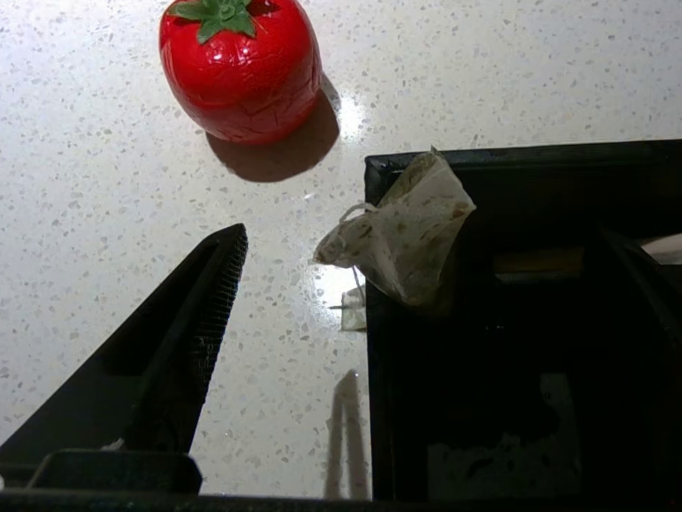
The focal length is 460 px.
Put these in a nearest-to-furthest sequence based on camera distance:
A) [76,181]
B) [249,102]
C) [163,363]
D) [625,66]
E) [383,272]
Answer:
[163,363] → [383,272] → [249,102] → [625,66] → [76,181]

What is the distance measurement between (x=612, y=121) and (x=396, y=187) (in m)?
0.170

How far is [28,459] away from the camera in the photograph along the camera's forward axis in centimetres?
6.7

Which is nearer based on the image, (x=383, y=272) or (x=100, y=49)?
(x=383, y=272)

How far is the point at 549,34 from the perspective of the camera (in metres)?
0.243

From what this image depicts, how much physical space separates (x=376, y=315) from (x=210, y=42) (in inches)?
5.62

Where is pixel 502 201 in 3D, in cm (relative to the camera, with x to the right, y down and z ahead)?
(5.1, -1.7, 14.1)

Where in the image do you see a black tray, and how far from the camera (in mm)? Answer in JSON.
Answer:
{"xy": [494, 398], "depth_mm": 182}

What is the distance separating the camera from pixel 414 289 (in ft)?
0.383

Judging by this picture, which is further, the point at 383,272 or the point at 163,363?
the point at 383,272

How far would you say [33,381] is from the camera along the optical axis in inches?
9.10

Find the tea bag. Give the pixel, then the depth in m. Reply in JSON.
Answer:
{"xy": [408, 227], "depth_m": 0.107}

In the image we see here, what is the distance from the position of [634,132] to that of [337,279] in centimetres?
17.0

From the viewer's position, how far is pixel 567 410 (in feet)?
0.577

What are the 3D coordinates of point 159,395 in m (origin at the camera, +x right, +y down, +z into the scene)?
(-0.030, 0.023, 0.078)

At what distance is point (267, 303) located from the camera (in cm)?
22.3

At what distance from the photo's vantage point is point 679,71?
0.740 ft

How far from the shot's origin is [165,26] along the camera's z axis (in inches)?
8.27
